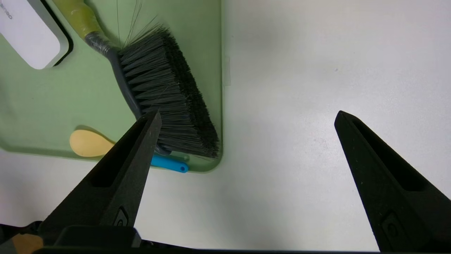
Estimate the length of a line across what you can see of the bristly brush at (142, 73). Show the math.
True size ~ 7.9 cm
Endpoints: (120, 89), (179, 48)
Apparent size = sqrt((179 - 120)**2 + (89 - 48)**2) = 72 px
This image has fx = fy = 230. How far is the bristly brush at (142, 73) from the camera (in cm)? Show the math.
Distance = focal length * true size / apparent size = 230 * 7.9 / 72 = 25.2 cm
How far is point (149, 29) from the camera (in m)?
0.267
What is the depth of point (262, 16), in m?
0.249
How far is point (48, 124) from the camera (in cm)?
33.9
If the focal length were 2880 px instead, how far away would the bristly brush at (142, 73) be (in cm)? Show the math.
Distance = focal length * true size / apparent size = 2880 * 7.9 / 72 = 316.0 cm
